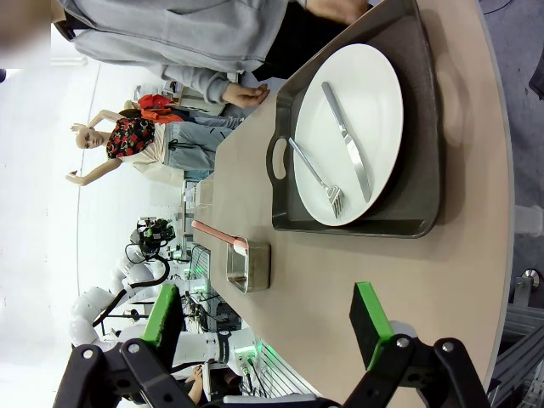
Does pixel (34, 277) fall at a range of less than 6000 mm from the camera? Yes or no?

Yes.

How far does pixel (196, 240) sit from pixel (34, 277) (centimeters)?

312.7 cm.

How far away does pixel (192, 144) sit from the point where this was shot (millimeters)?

1856 mm.

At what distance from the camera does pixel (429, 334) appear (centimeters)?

27.5 cm.

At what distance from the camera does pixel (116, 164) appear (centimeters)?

179.0 cm.

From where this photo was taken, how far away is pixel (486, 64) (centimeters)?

21.7 cm.

